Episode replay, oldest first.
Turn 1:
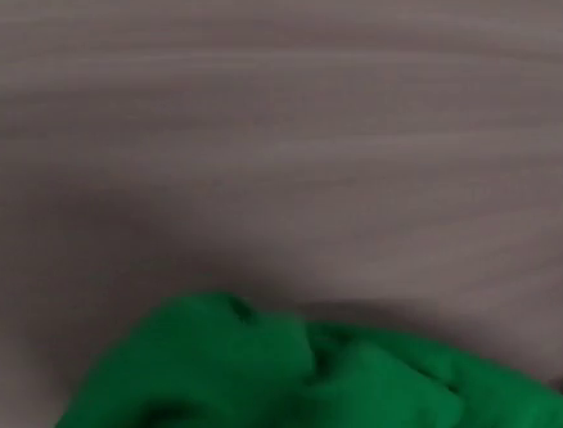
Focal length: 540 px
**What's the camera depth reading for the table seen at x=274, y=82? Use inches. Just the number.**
11.0

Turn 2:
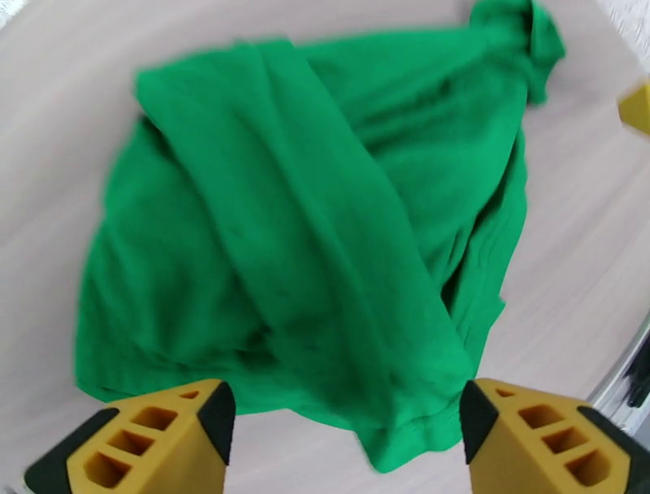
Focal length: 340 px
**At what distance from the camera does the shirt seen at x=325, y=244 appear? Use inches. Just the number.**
5.8

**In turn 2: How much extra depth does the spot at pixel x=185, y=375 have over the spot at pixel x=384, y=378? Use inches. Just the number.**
1.0

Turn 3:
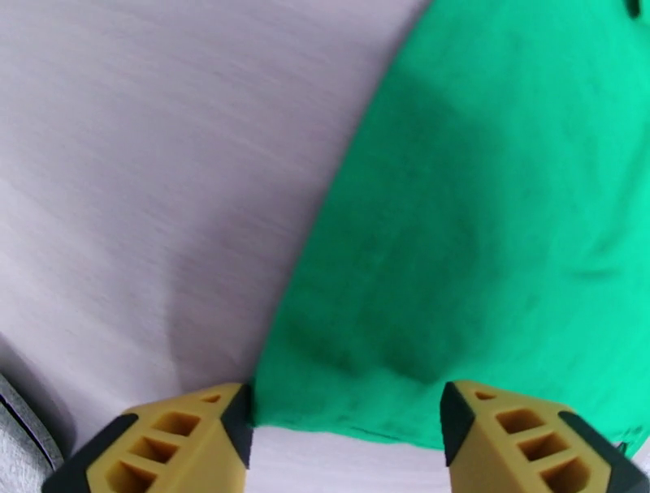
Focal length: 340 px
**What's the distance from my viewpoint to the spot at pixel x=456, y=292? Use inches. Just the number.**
3.7

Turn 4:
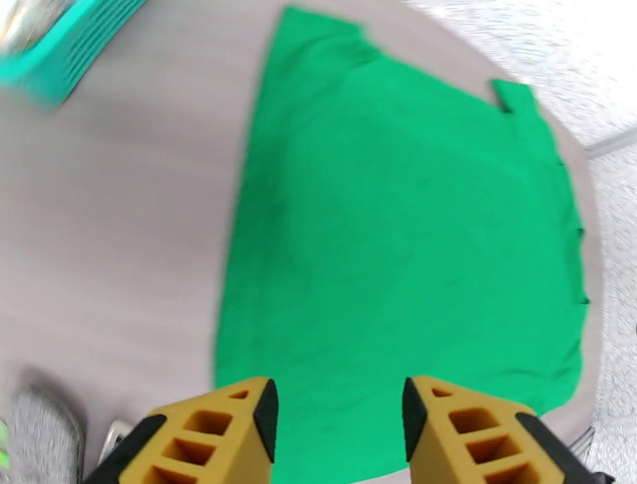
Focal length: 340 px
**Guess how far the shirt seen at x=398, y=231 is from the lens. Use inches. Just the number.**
11.9

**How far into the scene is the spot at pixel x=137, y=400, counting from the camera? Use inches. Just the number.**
6.9

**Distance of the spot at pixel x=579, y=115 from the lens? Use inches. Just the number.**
21.4

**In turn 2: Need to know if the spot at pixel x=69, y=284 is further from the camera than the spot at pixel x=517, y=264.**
No

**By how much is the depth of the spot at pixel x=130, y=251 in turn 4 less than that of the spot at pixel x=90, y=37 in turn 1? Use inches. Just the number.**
2.2

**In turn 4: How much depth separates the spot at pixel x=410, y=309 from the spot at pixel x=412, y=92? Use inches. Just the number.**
2.6

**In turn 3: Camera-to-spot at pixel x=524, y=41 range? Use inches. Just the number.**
3.2

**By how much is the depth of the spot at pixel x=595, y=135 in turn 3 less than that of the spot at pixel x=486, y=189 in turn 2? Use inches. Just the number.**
3.7

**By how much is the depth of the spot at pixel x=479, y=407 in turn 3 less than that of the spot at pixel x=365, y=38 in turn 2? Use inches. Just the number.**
5.5

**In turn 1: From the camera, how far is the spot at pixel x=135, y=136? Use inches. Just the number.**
9.6

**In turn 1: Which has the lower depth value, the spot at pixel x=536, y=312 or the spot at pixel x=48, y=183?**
spot at pixel x=48, y=183

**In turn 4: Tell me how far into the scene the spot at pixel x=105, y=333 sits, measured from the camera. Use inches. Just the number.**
6.9

